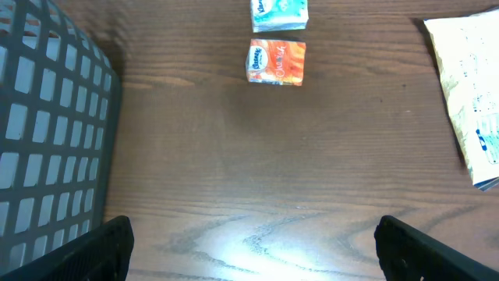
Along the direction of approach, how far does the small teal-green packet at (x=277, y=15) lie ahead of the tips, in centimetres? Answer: 30.1 cm.
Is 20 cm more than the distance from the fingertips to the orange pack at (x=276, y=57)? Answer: No.
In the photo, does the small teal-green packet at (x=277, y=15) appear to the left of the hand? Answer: No.
